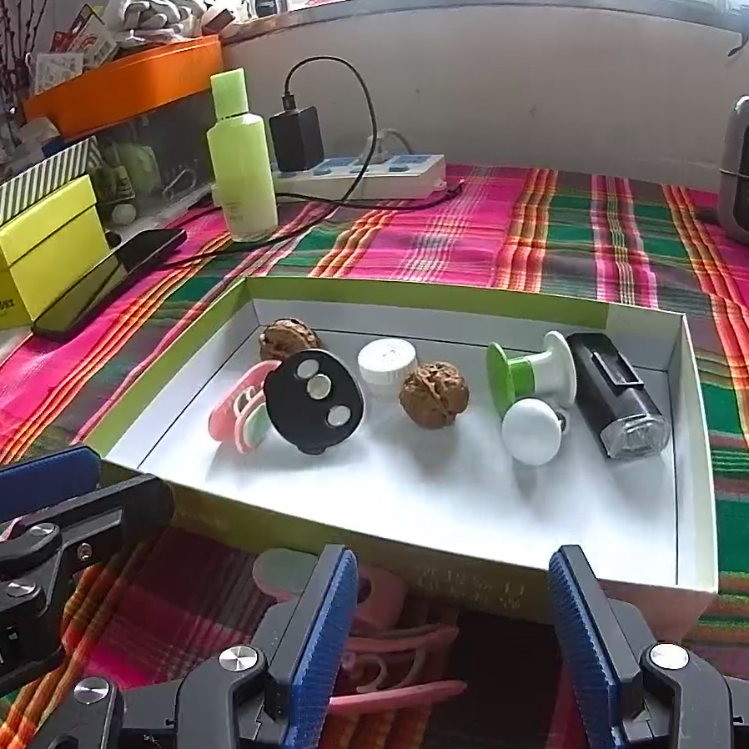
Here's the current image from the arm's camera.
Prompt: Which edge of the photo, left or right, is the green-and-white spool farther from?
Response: Left

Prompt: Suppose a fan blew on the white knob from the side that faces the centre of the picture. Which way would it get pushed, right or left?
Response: Right

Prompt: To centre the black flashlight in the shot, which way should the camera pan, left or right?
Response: Right

